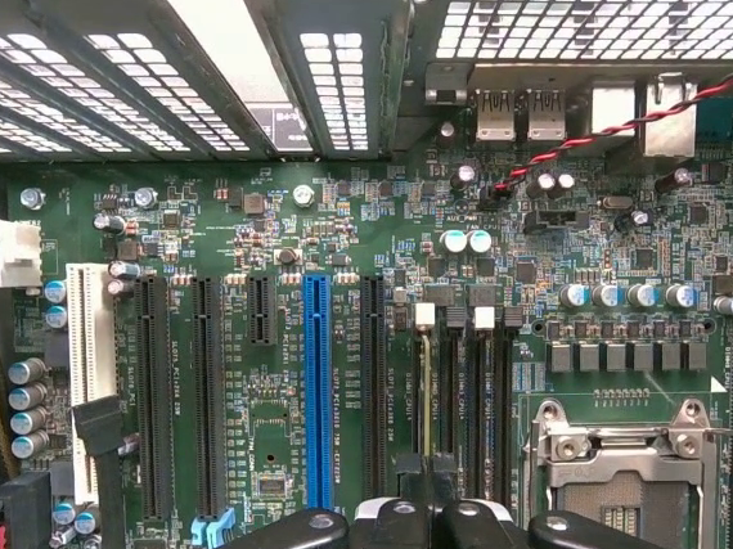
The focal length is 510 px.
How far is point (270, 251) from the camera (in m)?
0.191
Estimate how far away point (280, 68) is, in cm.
11.0
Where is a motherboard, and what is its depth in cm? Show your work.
Location: (295, 325)
Opposite edges: (20, 382), (731, 348)
Size in pixels = √((731 − 20)² + (382 − 348)²) = 712 px
Actual size ≈ 27.0 cm
Distance from the camera = focal length × actual size / size in pixels = 510 × 27.0 / 712 = 19.3 cm
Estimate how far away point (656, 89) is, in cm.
16.3
